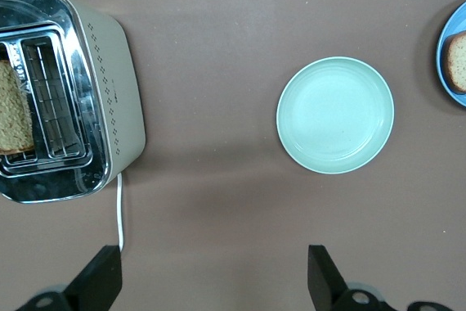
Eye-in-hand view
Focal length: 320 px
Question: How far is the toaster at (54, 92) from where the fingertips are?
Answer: 341 millimetres

